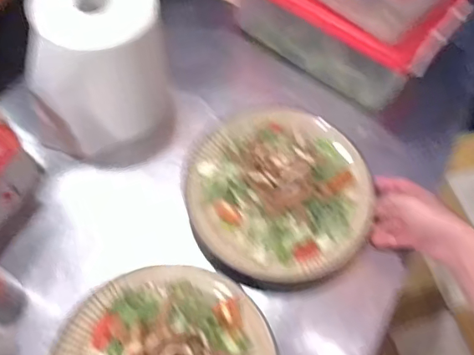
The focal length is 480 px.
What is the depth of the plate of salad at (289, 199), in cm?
62.1
